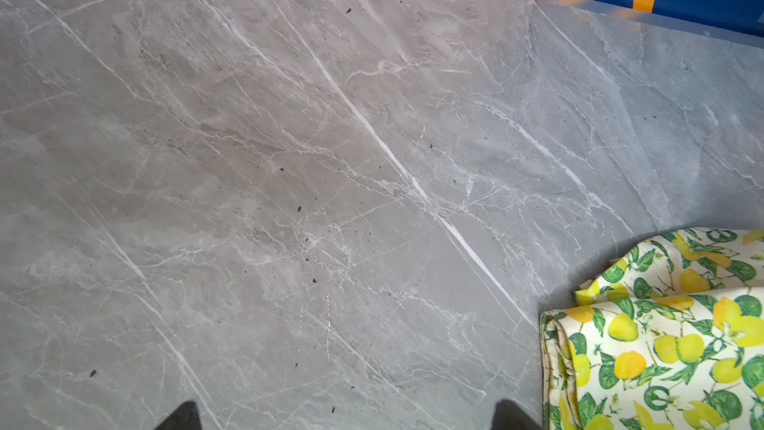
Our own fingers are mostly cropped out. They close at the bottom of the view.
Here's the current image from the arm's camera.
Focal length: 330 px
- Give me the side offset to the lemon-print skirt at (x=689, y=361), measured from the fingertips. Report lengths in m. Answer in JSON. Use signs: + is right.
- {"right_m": 0.271}
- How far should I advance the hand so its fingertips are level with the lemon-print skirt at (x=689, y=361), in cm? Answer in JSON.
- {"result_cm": 12.9}
